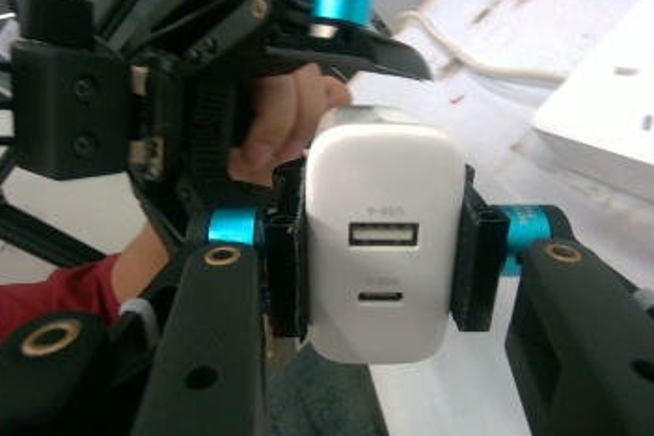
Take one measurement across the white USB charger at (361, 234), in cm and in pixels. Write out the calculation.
Actual size ≈ 3.3 cm
Edge pixels: (310, 234), (457, 234)
Apparent size = 457 − 310 = 147 px
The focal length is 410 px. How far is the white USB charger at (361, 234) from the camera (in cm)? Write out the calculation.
Depth = focal length × actual size ÷ apparent size = 410 × 3.3 ÷ 147 = 9.2 cm
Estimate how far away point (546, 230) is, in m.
0.089
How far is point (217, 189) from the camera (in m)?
0.156
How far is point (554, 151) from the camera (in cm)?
19.9
